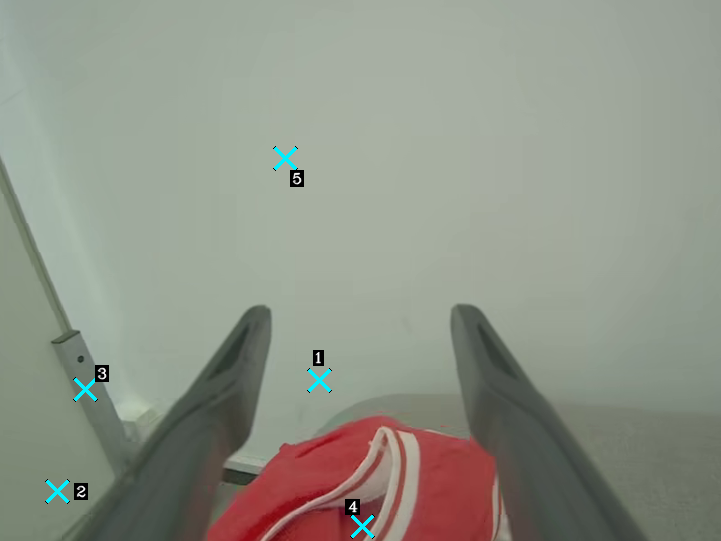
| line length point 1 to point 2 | 49.7 cm. |
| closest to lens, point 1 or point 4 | Point 4. |
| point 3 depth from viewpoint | 74.9 cm. |
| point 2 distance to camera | 70.2 cm. |
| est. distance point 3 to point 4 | 72.9 cm. |
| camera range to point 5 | 59.7 cm. |
